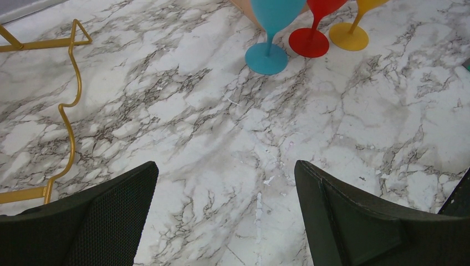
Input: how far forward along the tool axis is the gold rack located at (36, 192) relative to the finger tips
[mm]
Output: Approx. 44 mm.
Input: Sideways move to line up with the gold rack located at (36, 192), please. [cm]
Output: 22.0 cm to the left, roughly.
